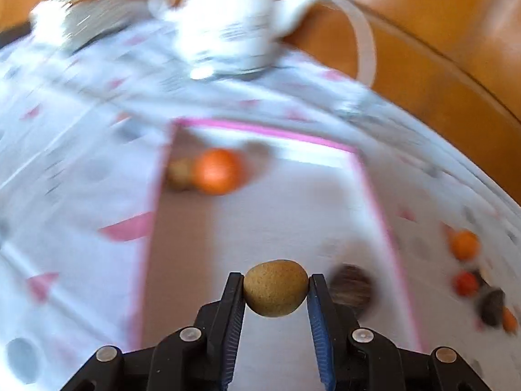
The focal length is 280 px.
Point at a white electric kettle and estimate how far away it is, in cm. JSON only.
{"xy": [230, 18], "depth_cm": 29.5}
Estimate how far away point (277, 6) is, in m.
0.32
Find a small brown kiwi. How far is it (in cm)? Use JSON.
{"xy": [275, 285], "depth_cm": 10.1}
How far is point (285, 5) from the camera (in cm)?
32.3
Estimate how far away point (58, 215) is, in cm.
17.0
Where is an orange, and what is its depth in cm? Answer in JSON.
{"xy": [217, 168], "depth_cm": 20.5}
